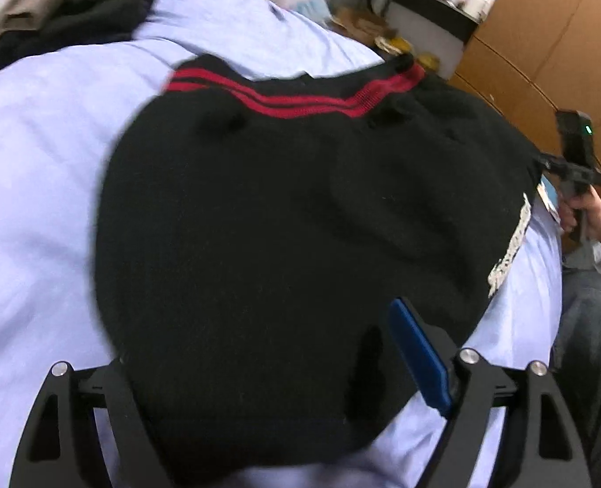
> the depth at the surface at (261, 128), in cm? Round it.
Around 21 cm.
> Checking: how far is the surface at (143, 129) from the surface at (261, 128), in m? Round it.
Around 0.10 m.
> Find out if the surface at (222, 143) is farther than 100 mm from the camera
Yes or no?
Yes.
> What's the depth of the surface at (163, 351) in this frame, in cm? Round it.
Around 10 cm.
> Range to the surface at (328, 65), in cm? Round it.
Around 38 cm.
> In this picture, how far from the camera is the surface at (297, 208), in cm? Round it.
Around 18 cm.
